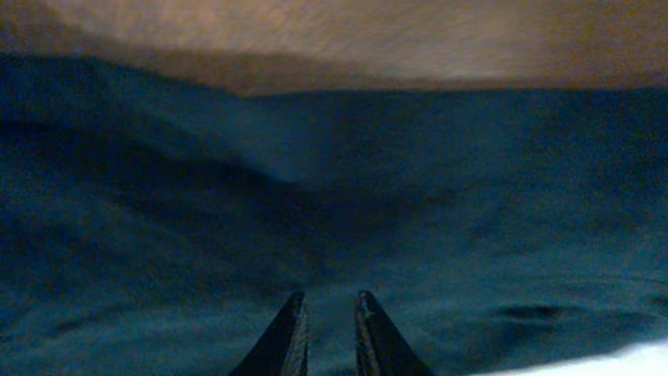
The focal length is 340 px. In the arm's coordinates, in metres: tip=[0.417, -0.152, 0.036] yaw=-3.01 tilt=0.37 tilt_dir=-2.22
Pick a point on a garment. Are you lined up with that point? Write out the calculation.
Garment: at (541, 239)
Going straight down, the gripper lands at: (305, 256)
Error right in the image: about 0.116 m
Error up in the image: about -0.003 m
Image right, in the arm's axes = (cos(yaw), sin(yaw)) = (cos(-3.01), sin(-3.01)) = (-0.991, -0.131)
Image up, in the arm's axes = (-sin(yaw), cos(yaw)) = (0.131, -0.991)
Move = error right * image right + error up * image up = 0.116 * (-0.991, -0.131) + (-0.003) * (0.131, -0.991) = (-0.115, -0.012) m
New position = tip + move = (0.417, -0.152) + (-0.115, -0.012) = (0.302, -0.164) m
Length of the move = sqrt((-0.115)^2 + (-0.012)^2) = 0.116 m
Lined up (within 0.02 m)? 0.116 >= 0.02, so no
